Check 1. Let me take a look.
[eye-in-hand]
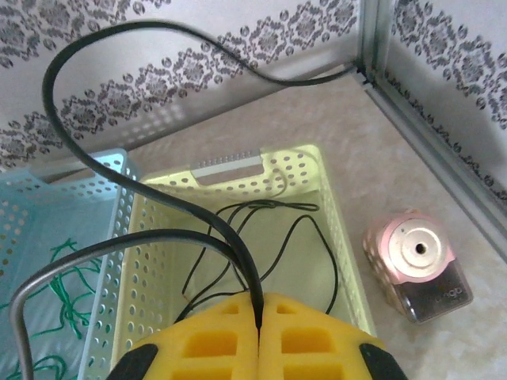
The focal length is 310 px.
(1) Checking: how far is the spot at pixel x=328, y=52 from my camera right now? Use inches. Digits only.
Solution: 19.8
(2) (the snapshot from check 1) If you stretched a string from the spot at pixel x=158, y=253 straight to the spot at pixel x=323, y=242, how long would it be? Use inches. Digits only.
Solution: 7.4
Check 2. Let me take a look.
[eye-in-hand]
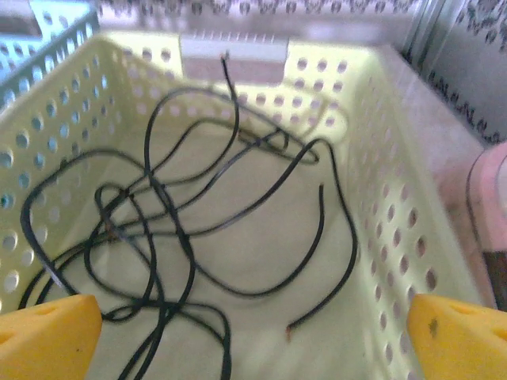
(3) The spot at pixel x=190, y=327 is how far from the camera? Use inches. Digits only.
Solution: 6.6
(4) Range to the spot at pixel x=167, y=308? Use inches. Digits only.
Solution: 6.8
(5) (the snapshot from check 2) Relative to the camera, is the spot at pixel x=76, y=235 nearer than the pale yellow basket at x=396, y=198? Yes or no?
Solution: No
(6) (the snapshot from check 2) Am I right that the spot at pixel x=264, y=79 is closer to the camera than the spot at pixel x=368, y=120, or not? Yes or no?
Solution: No
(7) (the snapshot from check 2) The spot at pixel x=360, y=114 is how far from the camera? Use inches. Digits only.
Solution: 9.0
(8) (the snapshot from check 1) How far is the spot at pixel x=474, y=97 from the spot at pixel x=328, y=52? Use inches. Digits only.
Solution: 9.1
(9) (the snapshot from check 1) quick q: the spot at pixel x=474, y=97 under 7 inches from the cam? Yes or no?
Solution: No
